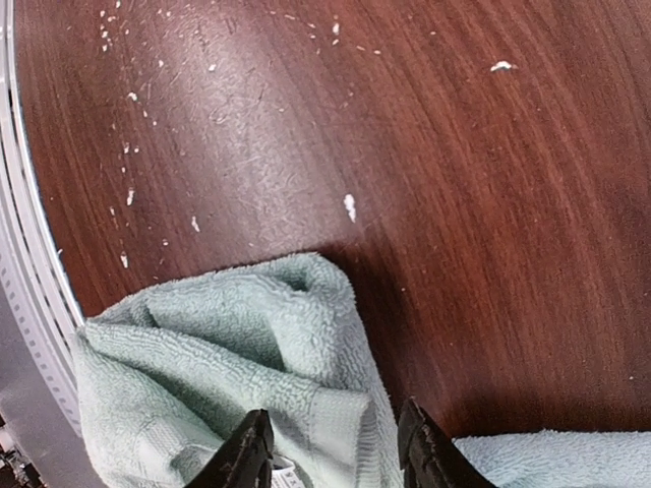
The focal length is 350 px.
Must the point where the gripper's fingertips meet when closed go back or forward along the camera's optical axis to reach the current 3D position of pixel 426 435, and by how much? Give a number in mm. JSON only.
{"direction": "back", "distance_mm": 19}

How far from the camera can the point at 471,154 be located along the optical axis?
9.9 cm

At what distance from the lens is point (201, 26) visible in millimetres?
114

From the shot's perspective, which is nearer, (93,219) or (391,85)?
(391,85)

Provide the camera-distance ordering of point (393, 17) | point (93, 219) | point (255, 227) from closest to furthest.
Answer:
point (393, 17), point (255, 227), point (93, 219)

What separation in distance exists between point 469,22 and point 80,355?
7.66 inches

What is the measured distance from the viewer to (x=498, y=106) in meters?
0.09

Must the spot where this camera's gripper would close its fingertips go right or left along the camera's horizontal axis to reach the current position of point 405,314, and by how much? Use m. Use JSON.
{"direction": "right", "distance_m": 0.024}

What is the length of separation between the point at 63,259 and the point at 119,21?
0.466 feet

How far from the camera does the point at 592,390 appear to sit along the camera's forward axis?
100 mm

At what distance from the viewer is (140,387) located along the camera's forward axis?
0.352ft

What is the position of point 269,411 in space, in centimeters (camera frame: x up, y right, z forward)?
(-5.2, -1.9, 9.6)

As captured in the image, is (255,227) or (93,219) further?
(93,219)

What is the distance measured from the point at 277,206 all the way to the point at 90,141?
114 mm

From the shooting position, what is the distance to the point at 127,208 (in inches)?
5.61

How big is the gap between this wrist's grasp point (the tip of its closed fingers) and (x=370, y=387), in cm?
1.7

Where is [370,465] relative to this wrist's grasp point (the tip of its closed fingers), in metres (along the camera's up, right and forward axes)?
(-0.019, 0.012, 0.005)

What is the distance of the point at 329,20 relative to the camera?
10.1 centimetres

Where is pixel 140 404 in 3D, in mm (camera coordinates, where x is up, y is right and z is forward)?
(-58, -68, 102)

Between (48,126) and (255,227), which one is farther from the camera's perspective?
(48,126)

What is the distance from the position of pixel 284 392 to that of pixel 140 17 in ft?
0.55

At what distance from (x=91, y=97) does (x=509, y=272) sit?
204mm

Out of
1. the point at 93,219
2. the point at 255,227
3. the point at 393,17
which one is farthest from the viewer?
the point at 93,219

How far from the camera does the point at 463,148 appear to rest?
9.9 centimetres

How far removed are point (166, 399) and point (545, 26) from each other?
0.18m

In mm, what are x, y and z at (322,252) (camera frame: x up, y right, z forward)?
(-4, -3, 120)

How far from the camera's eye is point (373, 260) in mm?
115
